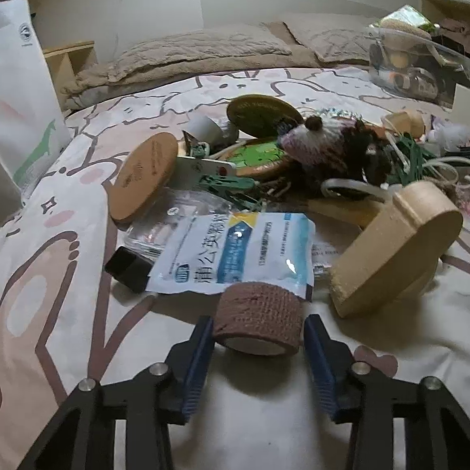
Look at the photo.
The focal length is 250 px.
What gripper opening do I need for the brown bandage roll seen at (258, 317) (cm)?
4.0 cm, roughly.
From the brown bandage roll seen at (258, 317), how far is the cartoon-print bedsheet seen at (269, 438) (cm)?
Around 6.4 cm.
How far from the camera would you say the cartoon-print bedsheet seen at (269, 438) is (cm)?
It's 9.9 cm away.
